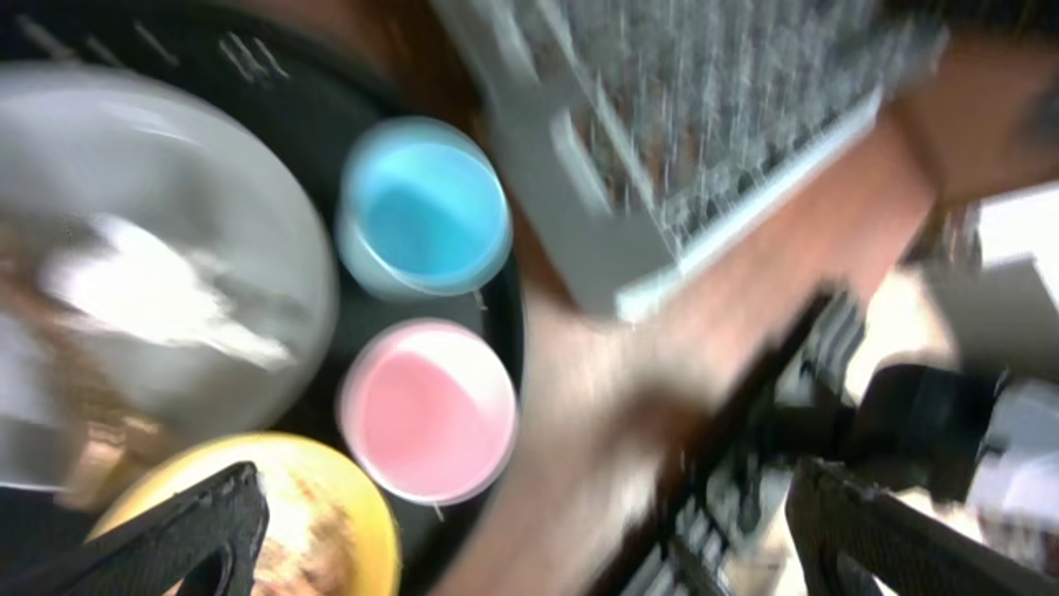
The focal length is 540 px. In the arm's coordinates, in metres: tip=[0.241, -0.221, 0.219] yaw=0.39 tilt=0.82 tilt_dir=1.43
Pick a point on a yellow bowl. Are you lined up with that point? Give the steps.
Yellow bowl: at (295, 461)
Spot straight below the gripper: (326, 440)
Offset right in the image ≈ -0.018 m
Offset up in the image ≈ -0.009 m
Image right, in the arm's axes = (cos(yaw), sin(yaw)) = (cos(0.39), sin(0.39)) = (0.925, 0.380)
Image up, in the arm's axes = (-sin(yaw), cos(yaw)) = (-0.380, 0.925)
Move = offset right · image right + offset up · image up = -0.018 · (0.925, 0.380) + (-0.009) · (-0.380, 0.925) = (-0.013, -0.015) m
Goal = tip + move = (0.241, -0.221) + (-0.013, -0.015) = (0.228, -0.236) m
Distance to move = √((-0.013)² + (-0.015)²) = 0.01985 m
Lined up (within 0.02 m)? 0.01985 < 0.02, so yes
